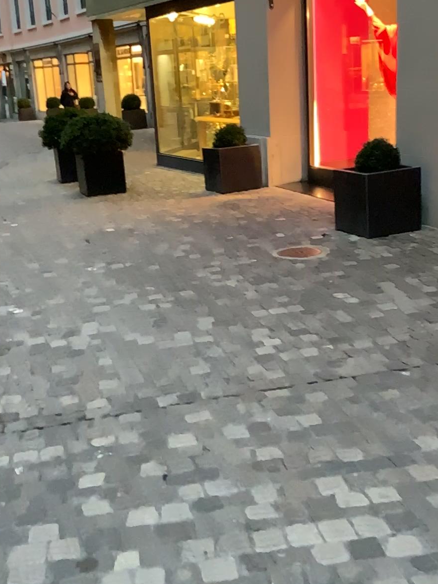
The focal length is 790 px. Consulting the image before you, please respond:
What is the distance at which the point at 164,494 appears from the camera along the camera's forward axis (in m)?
2.56

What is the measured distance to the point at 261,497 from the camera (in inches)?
98.0

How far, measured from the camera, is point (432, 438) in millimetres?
2796

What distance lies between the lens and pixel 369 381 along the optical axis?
334 centimetres

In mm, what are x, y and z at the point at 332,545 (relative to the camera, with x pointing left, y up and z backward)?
(-316, -707, -2207)

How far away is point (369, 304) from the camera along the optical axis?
4.38 metres

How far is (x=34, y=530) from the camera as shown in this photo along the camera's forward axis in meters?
2.40

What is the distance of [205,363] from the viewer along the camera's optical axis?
3674 mm

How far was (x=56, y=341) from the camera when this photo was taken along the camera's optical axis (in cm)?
415

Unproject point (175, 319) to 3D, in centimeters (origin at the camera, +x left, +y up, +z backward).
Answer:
(24, -15, -436)

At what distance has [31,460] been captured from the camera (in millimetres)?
2868

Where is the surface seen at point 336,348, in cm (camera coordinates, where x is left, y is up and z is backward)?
(-56, -27, -376)
